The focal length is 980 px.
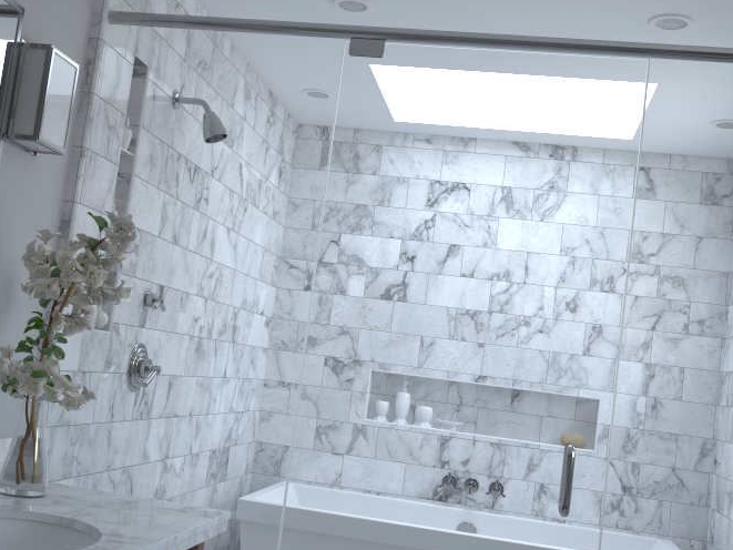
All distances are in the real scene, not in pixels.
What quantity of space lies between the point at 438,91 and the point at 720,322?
2.77 m

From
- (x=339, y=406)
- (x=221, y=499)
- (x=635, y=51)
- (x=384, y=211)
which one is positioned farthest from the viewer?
(x=384, y=211)

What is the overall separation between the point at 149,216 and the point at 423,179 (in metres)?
2.34

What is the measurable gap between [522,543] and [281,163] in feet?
11.8

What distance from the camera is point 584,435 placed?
6.67 m

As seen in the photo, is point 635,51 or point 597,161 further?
point 597,161

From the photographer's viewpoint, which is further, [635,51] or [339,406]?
[339,406]

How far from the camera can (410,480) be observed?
647 centimetres

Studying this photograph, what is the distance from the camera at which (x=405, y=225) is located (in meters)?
7.48

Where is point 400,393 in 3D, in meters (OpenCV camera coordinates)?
(0.24, 0.82, 6.80)

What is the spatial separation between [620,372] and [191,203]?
3145 millimetres

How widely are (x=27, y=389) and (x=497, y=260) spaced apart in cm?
523

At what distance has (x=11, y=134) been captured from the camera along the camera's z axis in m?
2.46

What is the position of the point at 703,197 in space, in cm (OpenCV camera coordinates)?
(254, -58, 751)

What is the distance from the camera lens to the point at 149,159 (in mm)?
6474

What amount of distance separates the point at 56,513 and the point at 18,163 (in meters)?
0.92

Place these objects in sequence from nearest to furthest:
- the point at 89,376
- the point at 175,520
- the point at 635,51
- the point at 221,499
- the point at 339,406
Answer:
the point at 175,520, the point at 635,51, the point at 89,376, the point at 221,499, the point at 339,406

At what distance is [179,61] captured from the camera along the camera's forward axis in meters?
6.99

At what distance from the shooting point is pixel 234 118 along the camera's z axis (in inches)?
286

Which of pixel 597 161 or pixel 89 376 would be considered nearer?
pixel 89 376

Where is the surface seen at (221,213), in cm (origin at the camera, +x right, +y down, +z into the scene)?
(-101, -43, 684)

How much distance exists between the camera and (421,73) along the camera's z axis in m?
8.00

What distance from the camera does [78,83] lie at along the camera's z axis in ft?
9.26
